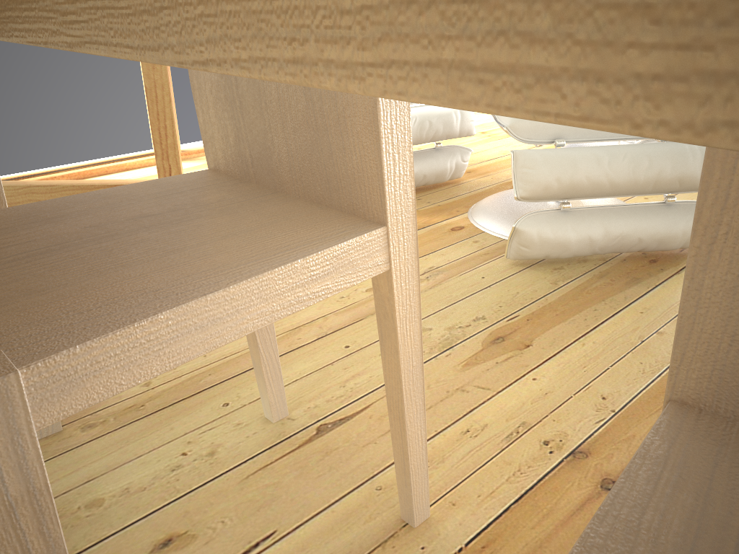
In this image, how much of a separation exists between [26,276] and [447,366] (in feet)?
2.70

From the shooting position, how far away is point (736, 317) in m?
0.32

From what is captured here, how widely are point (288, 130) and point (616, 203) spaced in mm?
1519

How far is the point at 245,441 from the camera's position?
1.02 meters

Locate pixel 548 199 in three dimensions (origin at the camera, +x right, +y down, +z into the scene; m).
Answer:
(0.44, -0.14, 1.59)

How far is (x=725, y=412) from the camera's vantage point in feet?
1.14

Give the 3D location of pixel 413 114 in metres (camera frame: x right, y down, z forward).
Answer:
(0.15, -0.48, 2.13)

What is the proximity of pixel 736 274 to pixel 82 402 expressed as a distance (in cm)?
41

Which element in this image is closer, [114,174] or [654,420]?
[654,420]

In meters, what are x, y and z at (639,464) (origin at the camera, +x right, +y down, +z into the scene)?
(0.13, 0.10, 0.31)

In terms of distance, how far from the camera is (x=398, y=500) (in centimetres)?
89

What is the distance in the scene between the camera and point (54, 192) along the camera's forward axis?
7.09ft

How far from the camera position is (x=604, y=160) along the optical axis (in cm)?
154

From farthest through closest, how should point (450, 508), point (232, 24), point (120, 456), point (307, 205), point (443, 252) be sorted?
1. point (443, 252)
2. point (120, 456)
3. point (450, 508)
4. point (307, 205)
5. point (232, 24)

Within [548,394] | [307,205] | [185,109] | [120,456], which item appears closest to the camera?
[307,205]

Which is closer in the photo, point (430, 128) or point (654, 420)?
point (654, 420)

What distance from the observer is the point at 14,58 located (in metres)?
2.01

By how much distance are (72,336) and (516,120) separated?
1345 mm

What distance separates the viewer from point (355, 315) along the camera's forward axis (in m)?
1.42

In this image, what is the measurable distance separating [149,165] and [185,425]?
1.29 m

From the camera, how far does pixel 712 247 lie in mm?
316

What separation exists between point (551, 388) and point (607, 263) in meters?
0.63

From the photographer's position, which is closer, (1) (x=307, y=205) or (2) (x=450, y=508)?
(1) (x=307, y=205)
